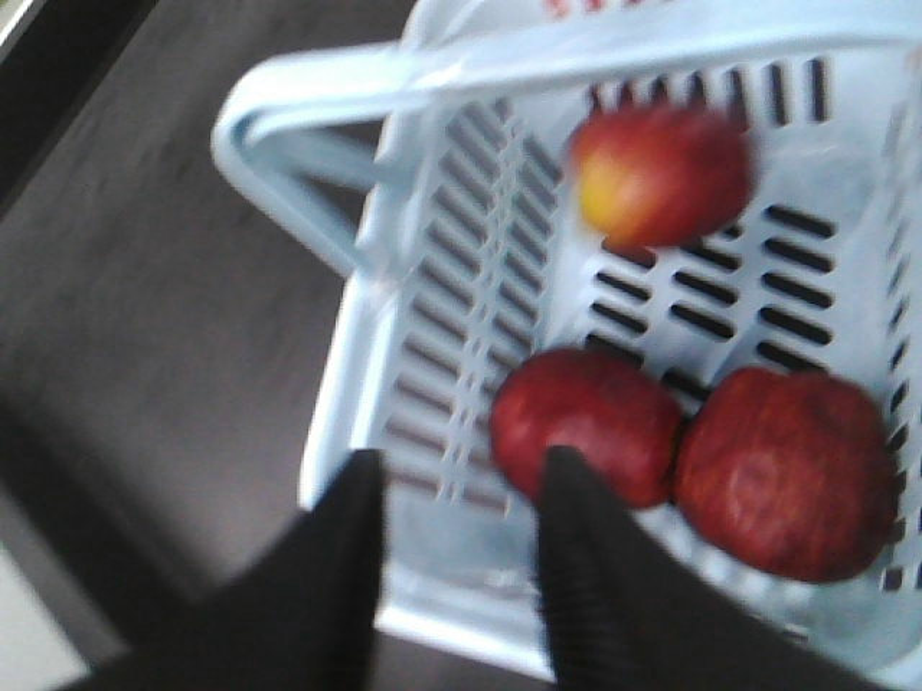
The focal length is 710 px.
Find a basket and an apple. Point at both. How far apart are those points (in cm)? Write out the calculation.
Basket: at (476, 269), depth ≈ 31.5 cm
Apple: at (785, 471), depth ≈ 24.3 cm
Gap in the image plane ≈ 12.7 cm
Depth gap = 31.5 − 24.3 = 7.2 cm
Distance = √(gap in the image plane² + depth gap²) = √(12.7² + 7.2²) = 14.6 cm
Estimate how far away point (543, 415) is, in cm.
28.5
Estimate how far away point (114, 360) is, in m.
0.563
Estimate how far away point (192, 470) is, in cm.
48.9
